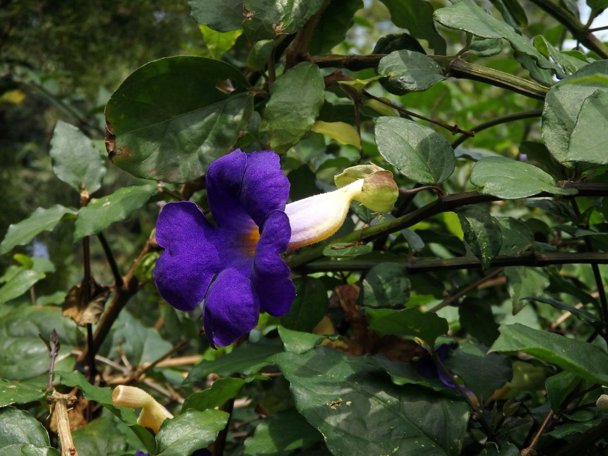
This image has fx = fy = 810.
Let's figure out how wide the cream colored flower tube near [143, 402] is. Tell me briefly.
Something like 0.8 centimetres.
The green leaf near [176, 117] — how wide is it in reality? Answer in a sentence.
That'd be about 3.0 centimetres.
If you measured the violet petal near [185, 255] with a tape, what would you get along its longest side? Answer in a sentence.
That's around 2.5 centimetres.
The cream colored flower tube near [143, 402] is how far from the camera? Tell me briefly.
Approximately 19.9 centimetres.
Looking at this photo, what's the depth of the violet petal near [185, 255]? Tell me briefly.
Approximately 18.3 centimetres.
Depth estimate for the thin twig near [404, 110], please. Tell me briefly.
21.1 centimetres or so.
